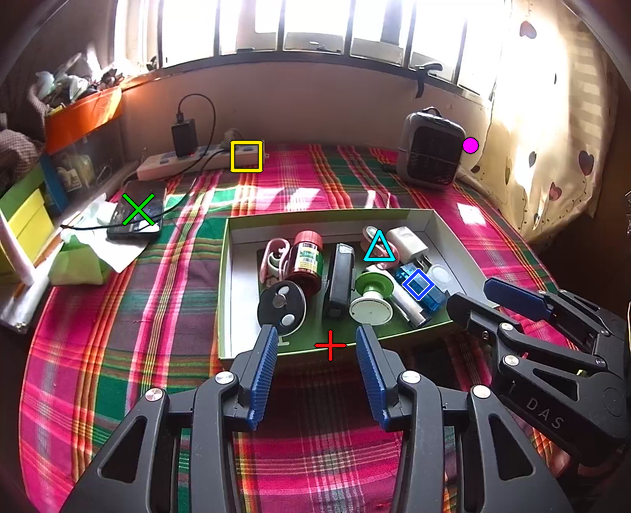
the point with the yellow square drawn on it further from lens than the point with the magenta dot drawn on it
Nope
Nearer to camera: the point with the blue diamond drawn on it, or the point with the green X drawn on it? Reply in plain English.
Between the point with the green X drawn on it and the point with the blue diamond drawn on it, the nearer to the camera turns out to be the point with the blue diamond drawn on it.
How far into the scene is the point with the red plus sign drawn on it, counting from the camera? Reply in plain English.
The point with the red plus sign drawn on it sits 18.2 cm from the camera.
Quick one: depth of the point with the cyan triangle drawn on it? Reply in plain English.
The camera is separated from the point with the cyan triangle drawn on it by 24.3 cm.
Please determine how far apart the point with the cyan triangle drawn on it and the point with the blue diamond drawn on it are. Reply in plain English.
From the point with the cyan triangle drawn on it to the point with the blue diamond drawn on it it is 5.9 cm.
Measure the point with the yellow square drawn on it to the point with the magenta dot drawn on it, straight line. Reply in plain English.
The distance separating the point with the yellow square drawn on it and the point with the magenta dot drawn on it is roughly 57.2 cm.
